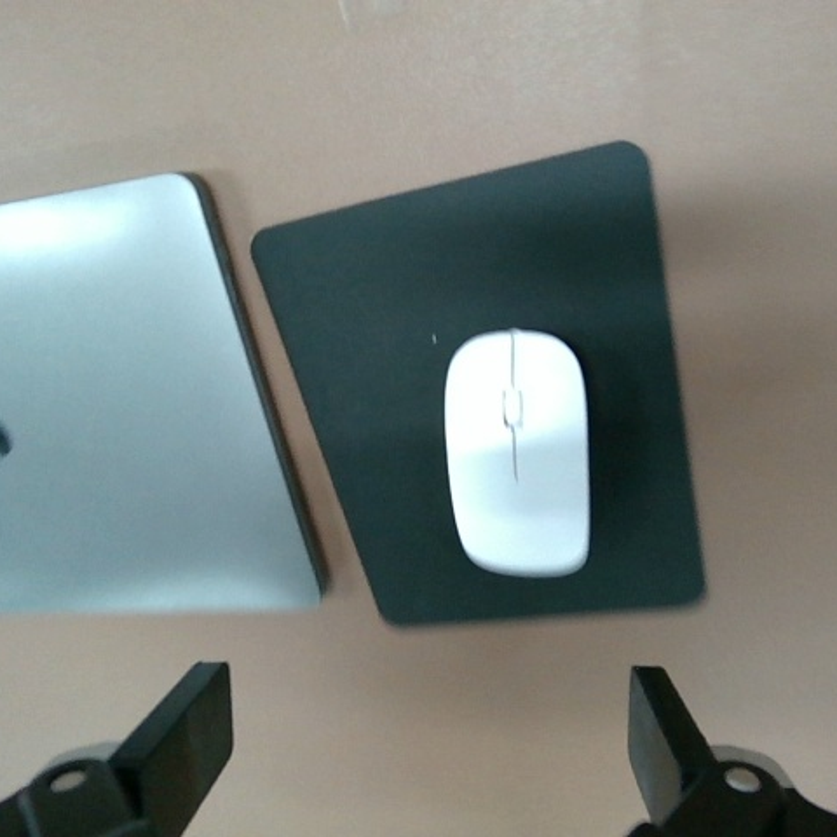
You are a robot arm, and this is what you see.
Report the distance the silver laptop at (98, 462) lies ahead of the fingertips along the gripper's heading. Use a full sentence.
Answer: Only counting the approach direction, the silver laptop is forward of the fingertip plane by 16.3 centimetres.
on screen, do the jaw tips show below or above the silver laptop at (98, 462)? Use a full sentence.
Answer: In the picture, the jaw tips are below the silver laptop at (98, 462).
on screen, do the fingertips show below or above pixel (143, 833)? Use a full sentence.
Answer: In the image, the fingertips are above pixel (143, 833).
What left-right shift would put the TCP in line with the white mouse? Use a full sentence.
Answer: Measured sideways from the fingers, the position of the white mouse is 2.7 centimetres to the right.
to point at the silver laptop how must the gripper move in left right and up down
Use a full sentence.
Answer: Before approaching the silver laptop, the arm must first move 17.2 centimetres to the left and 3.0 centimetres up.
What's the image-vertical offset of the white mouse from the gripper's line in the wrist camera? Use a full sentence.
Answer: The vertical component of the white mouse's offset from the gripper axis, in the wrist image, is 5.3 centimetres up.
